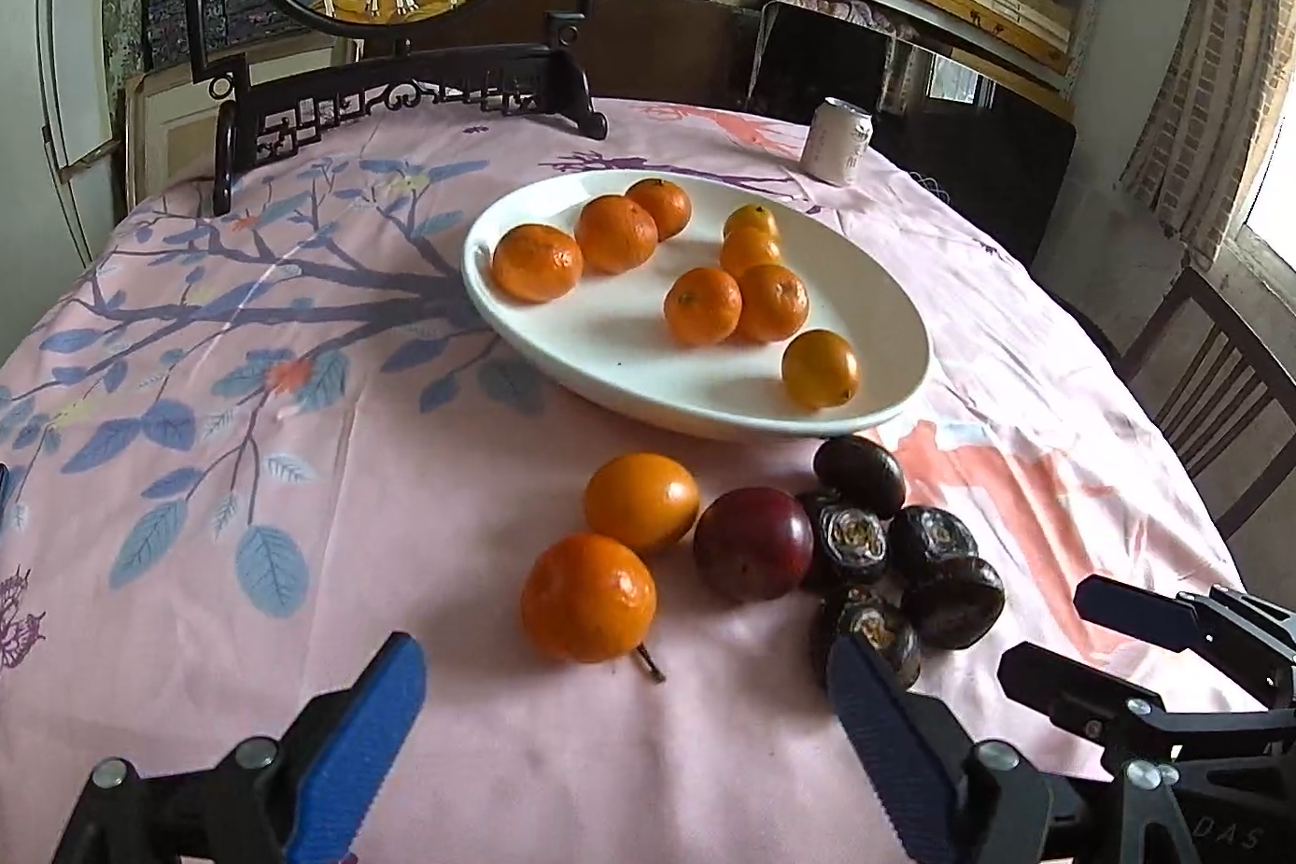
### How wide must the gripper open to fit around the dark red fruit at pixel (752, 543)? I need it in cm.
Something like 4 centimetres.

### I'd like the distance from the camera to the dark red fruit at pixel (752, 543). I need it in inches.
Roughly 7 inches.

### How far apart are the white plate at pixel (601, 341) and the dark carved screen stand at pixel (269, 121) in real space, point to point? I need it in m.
Roughly 0.44 metres in a straight line.

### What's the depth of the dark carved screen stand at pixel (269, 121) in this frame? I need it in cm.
About 38 centimetres from the camera.

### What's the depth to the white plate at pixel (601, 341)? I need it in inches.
About 11 inches from the camera.

